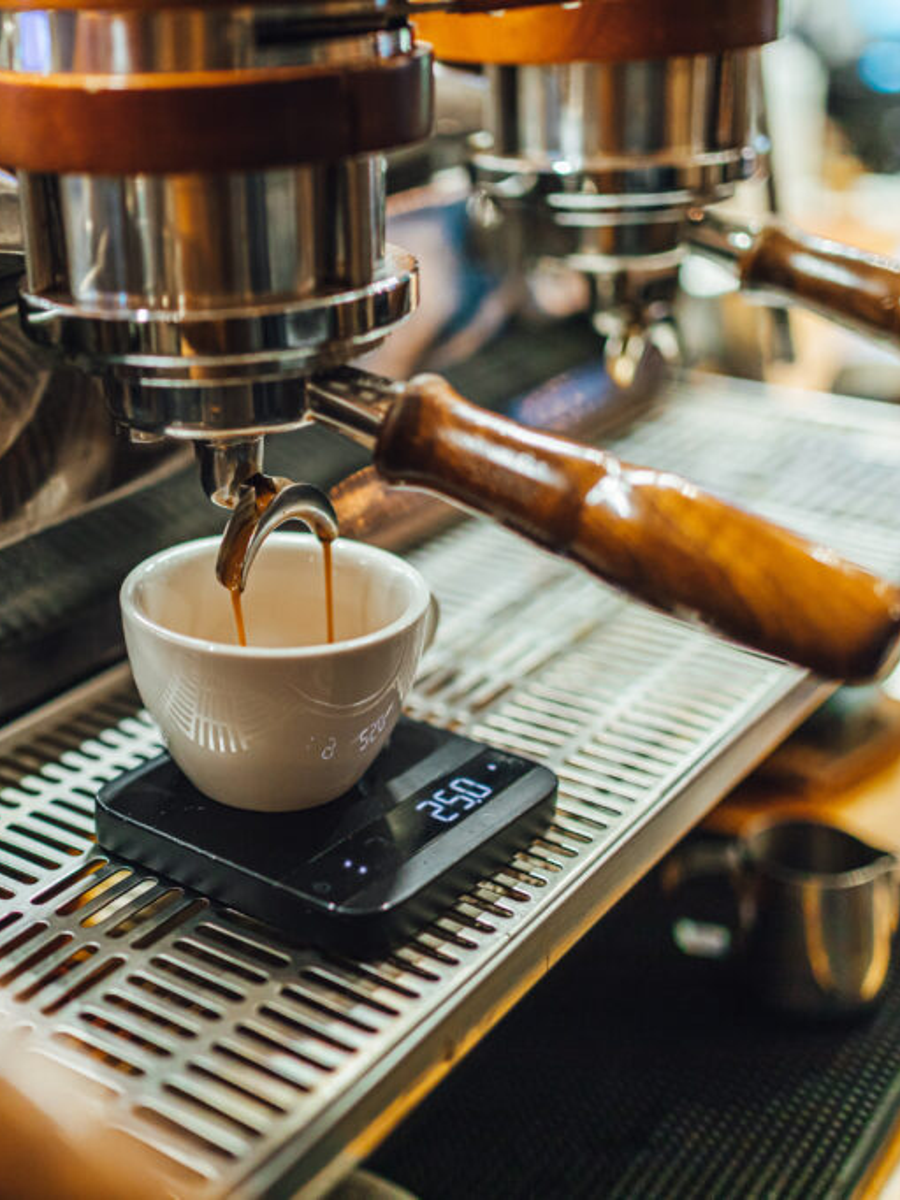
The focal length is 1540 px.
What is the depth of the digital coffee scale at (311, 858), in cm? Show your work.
Opposite edges: (98, 849), (558, 782)
Actual size ≈ 15.1 cm
Size in pixels = sqrt((558 - 98)^2 + (849 - 782)^2) = 465 px
Depth = focal length * actual size / size in pixels = 1540 * 15.1 / 465 = 50.0 cm
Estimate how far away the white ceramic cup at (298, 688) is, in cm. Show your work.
Opposite edges: (120, 620), (439, 620)
Actual size ≈ 10.3 cm
Size in pixels = 439 - 120 = 319 px
Depth = focal length * actual size / size in pixels = 1540 * 10.3 / 319 = 49.7 cm
